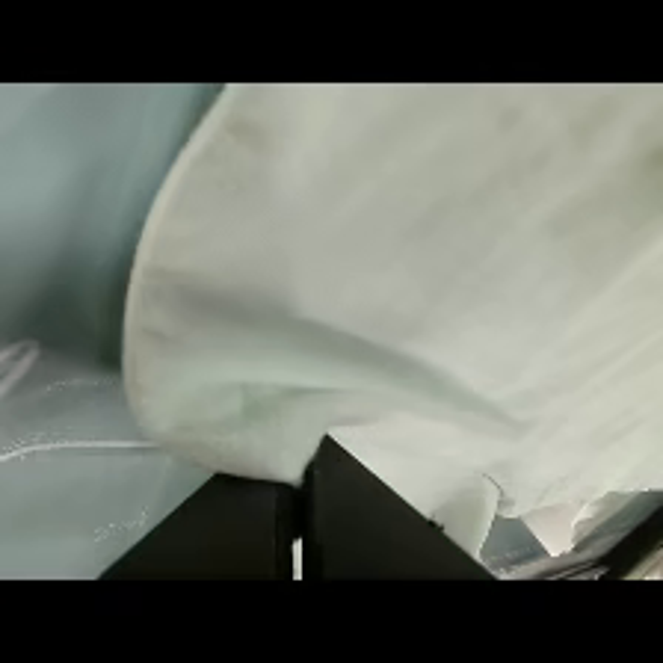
Tell me how far into the scene pixel <60, 433> sits, measured from the camera. I need it in metres. A rough figure will do.
Answer:
approximately 0.15m
Now determine: pixel <119, 110> or pixel <332, 170>, which is farther from the camera?
Answer:
pixel <332, 170>
Can you estimate how far pixel <389, 196> is from pixel <279, 167>, in metres? A rough figure will do.
Answer:
approximately 0.03m
Estimate depth: pixel <279, 167>. I need it in metres. A rough figure will do.
Answer:
approximately 0.13m
Can you estimate how far pixel <332, 170> is from pixel <108, 155>, in metres? A rough figure will do.
Answer:
approximately 0.04m
Determine whether pixel <60, 549> is positioned at a distance of less than 0.3m from the camera.
Answer:
yes
